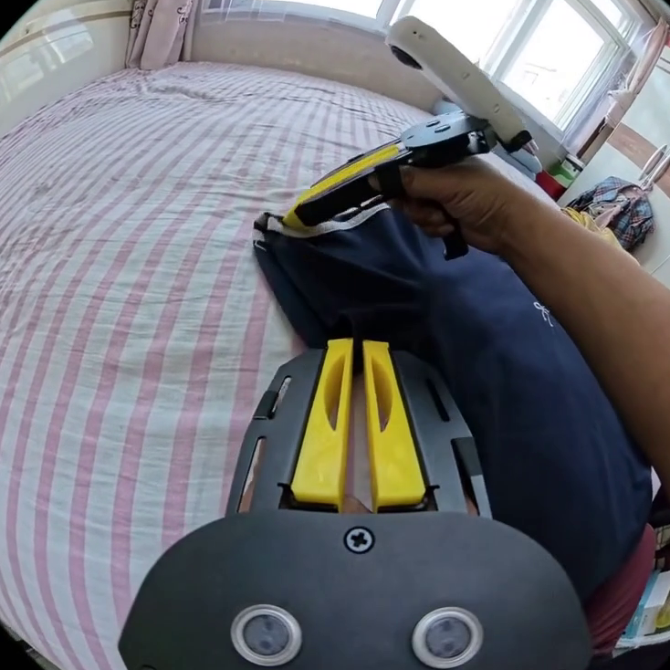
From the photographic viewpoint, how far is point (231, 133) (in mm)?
493

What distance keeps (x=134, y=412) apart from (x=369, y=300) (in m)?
0.278

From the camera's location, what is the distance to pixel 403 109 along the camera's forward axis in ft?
3.918

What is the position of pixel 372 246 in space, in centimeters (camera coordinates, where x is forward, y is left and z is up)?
(36.0, -5.4, 12.9)

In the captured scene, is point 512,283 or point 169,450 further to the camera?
point 512,283

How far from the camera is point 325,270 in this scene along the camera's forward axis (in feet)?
1.008

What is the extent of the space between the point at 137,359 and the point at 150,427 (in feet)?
0.225

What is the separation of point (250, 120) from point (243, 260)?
590 millimetres

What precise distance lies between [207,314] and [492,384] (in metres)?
0.356

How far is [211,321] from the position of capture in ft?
0.822

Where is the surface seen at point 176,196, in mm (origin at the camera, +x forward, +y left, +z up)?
(333, 256, 219)

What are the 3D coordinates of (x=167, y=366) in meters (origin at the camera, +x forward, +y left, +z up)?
(0.218, 0.162, -0.029)

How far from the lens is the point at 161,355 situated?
22.0cm

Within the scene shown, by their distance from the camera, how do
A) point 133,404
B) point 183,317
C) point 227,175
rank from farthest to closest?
point 227,175 > point 183,317 > point 133,404

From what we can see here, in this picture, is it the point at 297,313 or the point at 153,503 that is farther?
the point at 297,313

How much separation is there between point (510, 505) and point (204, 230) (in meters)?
0.526

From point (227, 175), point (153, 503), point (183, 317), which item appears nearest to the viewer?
point (153, 503)

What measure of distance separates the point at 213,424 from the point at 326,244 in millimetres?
254

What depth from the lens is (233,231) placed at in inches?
12.77

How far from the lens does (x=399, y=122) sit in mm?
911

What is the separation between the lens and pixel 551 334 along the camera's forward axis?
1.267ft

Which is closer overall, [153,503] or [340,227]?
[153,503]

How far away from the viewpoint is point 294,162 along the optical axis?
477 millimetres
